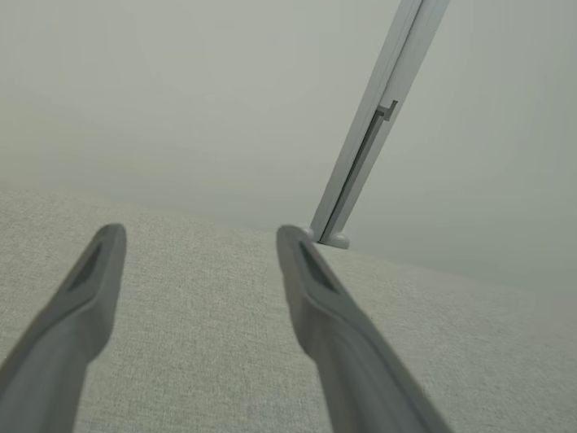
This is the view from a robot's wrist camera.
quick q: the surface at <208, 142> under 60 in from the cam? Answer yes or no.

yes

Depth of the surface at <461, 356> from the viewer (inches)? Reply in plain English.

That's 14.2 in.

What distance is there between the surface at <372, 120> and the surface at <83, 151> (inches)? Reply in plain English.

~20.2 in

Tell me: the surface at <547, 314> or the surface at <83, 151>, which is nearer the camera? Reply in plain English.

The surface at <547, 314>.

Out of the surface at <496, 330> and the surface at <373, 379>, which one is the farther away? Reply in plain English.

Farther: the surface at <496, 330>

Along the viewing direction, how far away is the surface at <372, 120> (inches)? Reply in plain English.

Somewhere near 28.3 in.

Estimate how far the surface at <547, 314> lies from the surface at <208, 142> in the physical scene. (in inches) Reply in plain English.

My estimate is 20.6 in.

